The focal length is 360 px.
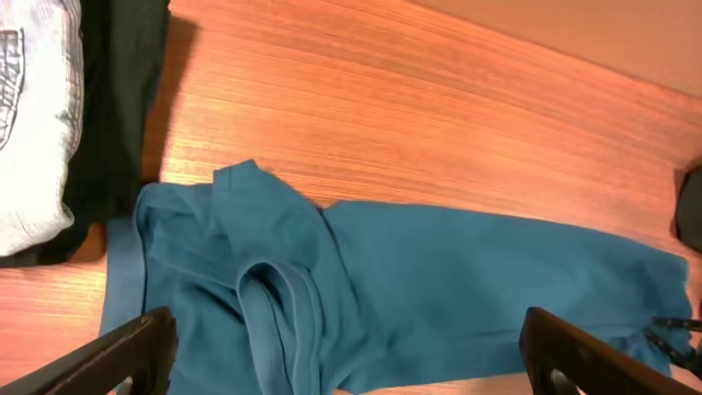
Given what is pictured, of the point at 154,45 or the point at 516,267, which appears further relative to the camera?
the point at 516,267

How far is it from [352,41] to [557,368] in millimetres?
402

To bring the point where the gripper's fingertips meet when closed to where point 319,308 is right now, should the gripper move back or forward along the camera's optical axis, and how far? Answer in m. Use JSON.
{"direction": "forward", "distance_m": 0.247}

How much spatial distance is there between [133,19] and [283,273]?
26.8 centimetres

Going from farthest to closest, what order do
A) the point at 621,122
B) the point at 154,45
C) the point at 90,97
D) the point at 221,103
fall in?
1. the point at 621,122
2. the point at 221,103
3. the point at 154,45
4. the point at 90,97

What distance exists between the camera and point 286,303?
1.111 feet

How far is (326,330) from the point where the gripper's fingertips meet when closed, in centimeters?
26.8

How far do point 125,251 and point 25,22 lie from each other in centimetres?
19.4

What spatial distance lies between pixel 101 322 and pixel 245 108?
0.245 metres

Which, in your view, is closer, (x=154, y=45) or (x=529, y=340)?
(x=529, y=340)

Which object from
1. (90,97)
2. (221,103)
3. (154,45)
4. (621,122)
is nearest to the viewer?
(90,97)

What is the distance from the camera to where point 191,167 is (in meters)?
0.358

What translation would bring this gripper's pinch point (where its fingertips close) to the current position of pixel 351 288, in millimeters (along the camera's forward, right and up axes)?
(271, 1, -59)

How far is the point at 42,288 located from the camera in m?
0.317

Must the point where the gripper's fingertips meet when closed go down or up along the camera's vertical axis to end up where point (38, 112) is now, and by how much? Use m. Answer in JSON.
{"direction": "up", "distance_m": 0.096}

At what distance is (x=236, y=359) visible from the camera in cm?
32.8

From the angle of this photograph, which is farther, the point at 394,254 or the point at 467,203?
the point at 467,203

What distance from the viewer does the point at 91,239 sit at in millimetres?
331

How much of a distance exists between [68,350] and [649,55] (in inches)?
28.79

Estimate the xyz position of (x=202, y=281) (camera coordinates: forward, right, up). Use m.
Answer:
(0.333, -0.140, -0.078)

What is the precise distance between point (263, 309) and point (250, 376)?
0.063m

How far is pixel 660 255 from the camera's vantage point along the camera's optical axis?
0.451 m

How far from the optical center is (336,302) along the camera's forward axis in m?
0.354

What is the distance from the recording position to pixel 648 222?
0.482 meters

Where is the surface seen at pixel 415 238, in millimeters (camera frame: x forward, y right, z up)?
(394, 70, -45)

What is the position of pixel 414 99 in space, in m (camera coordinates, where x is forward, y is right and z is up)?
(0.423, 0.074, 0.117)

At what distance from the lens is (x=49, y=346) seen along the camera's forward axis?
1.029 ft
